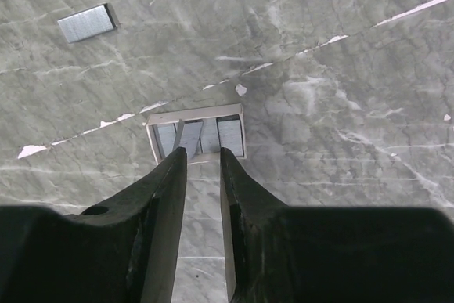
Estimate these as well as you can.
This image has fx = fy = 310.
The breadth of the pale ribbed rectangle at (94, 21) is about 1.2 centimeters.
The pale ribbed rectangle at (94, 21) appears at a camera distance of 15.7 centimeters.
